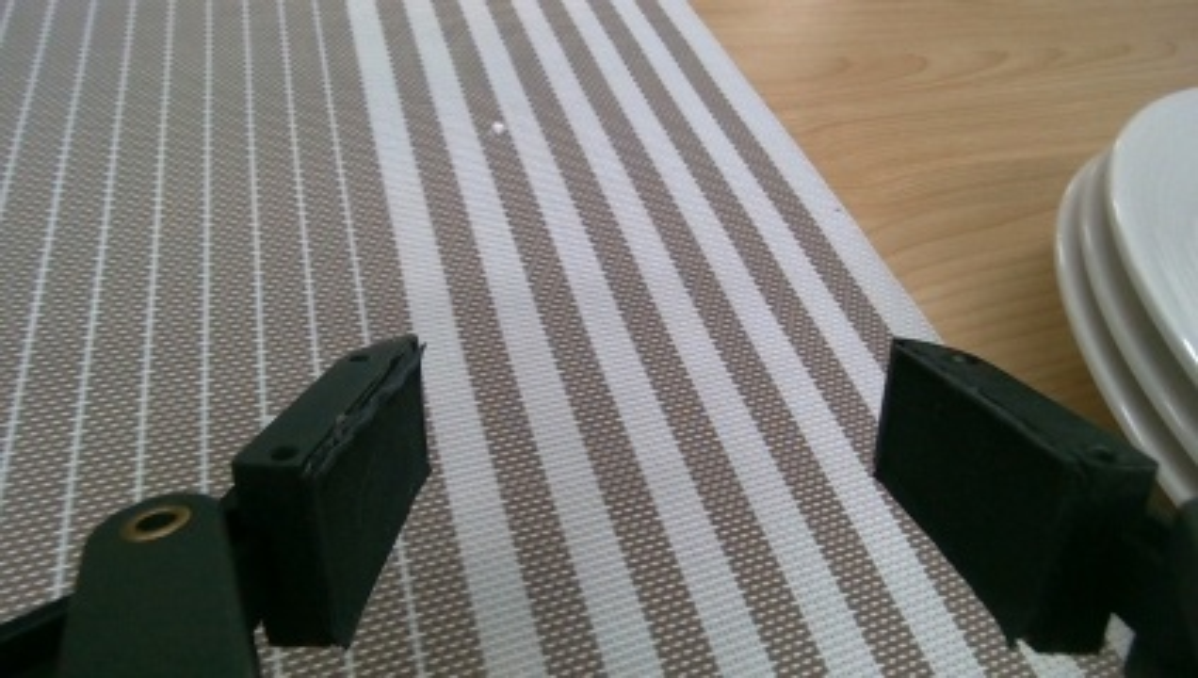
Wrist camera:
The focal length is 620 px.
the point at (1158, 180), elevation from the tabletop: 51 millimetres
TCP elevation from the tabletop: 43 millimetres
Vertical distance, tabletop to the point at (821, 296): 0 millimetres
